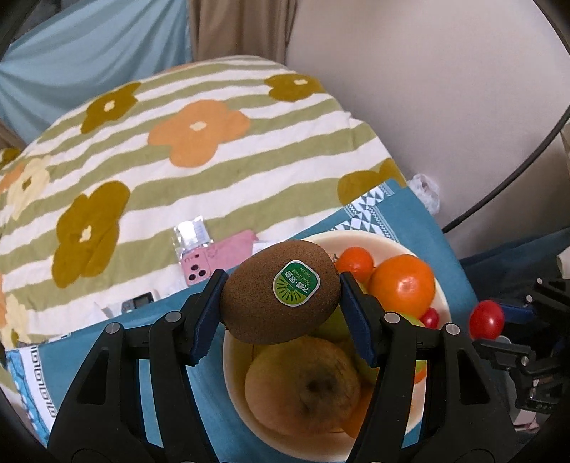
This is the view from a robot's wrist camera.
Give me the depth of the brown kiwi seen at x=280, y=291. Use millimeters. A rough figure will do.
90 mm
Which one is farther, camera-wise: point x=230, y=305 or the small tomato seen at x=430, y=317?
The small tomato seen at x=430, y=317
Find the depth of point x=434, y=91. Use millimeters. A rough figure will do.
459 mm
